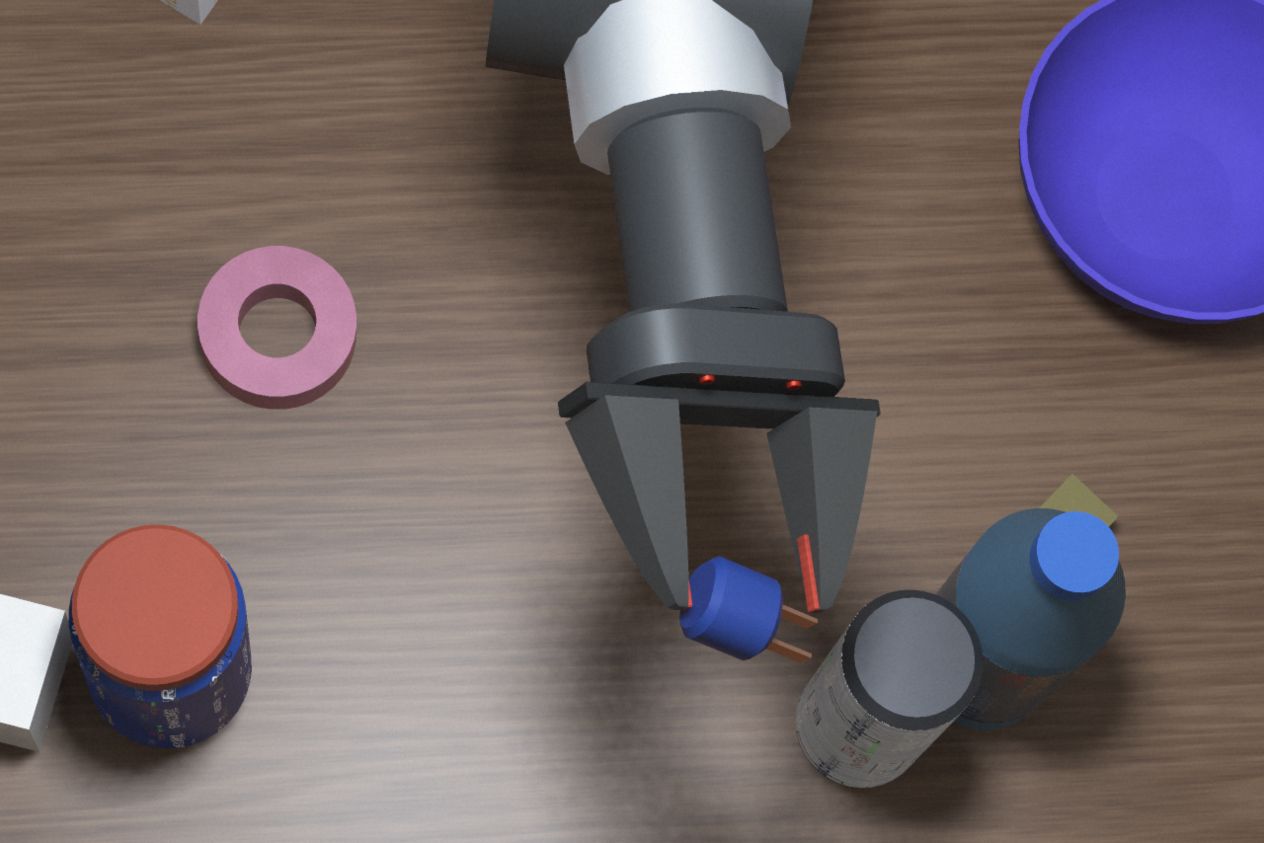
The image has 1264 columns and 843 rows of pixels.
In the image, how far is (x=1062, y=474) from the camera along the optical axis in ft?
4.492

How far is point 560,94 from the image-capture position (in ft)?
4.582

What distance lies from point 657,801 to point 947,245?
0.272 metres

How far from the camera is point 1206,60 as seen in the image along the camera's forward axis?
4.602ft

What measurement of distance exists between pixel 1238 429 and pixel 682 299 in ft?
1.285

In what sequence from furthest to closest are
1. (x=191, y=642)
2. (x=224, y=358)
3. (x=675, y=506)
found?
(x=224, y=358)
(x=191, y=642)
(x=675, y=506)

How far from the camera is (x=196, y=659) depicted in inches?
46.89

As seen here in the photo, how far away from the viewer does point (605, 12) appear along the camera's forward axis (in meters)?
1.102

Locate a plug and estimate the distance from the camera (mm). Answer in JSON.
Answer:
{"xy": [739, 611], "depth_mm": 1051}

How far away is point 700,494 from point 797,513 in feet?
0.852

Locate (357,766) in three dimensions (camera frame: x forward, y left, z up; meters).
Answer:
(1.308, 0.110, -0.139)

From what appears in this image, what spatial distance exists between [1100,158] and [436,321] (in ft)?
0.970

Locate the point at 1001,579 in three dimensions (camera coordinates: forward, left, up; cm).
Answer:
(120.1, -13.6, -5.8)

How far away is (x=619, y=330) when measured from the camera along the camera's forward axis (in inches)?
42.02

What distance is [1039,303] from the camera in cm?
138.9

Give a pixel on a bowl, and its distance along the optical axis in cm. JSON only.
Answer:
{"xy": [1153, 155], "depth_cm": 140.9}

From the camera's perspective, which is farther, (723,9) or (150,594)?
(150,594)

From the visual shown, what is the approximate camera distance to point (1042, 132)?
54.39 inches

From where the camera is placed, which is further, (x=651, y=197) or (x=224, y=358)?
(x=224, y=358)
